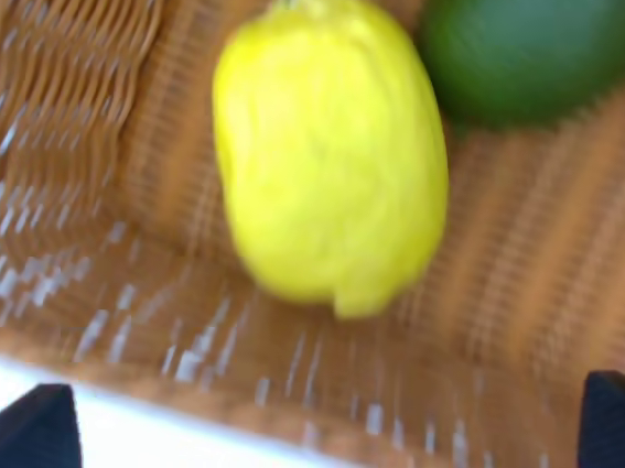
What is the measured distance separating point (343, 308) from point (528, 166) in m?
0.092

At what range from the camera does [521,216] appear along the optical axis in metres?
0.244

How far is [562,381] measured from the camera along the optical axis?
24.9cm

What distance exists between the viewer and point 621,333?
0.249 m

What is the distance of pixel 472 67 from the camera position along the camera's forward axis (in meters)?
0.191

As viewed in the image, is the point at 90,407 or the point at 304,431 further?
the point at 90,407

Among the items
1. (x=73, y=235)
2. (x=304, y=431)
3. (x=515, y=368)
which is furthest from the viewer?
(x=515, y=368)

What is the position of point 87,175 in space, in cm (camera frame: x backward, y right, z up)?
(-22.6, -7.5, 2.0)

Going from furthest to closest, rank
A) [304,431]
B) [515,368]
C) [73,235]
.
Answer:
[515,368]
[73,235]
[304,431]

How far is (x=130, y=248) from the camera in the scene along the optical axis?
0.229 m

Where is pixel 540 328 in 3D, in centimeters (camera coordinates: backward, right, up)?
(-24.8, 8.4, -3.5)

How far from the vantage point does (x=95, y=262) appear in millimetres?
212

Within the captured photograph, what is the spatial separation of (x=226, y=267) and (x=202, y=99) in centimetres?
6.0

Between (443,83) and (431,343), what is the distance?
96 millimetres

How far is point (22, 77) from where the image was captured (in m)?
0.185

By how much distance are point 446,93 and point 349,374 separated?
9.0cm

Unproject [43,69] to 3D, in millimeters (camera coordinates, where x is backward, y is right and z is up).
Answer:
(-192, -76, 46)

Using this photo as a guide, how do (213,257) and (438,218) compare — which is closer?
(438,218)

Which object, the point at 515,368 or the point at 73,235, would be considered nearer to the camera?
the point at 73,235

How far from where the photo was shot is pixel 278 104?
0.581 ft

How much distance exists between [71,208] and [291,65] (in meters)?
0.090

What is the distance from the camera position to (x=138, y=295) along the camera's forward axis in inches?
8.05

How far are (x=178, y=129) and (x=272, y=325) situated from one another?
0.256 ft
